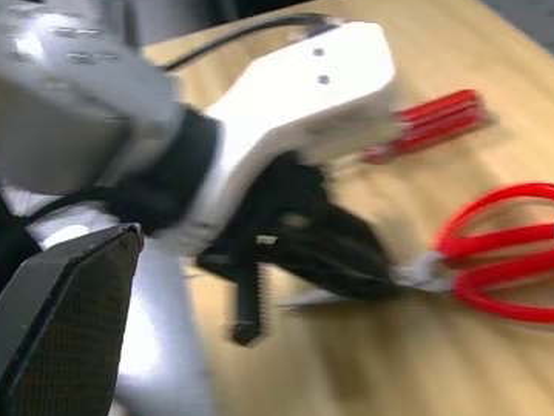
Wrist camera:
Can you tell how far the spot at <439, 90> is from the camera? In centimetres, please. Approximately 42.4 cm.
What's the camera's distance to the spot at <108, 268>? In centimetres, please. Estimated at 9.0 cm.
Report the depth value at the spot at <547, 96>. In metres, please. The spot at <547, 96> sits about 0.394 m away.
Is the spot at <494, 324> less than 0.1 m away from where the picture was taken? No
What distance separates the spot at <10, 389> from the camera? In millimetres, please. It's about 64 mm away.
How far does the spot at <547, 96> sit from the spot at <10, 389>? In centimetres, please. My estimate is 40.0 cm.
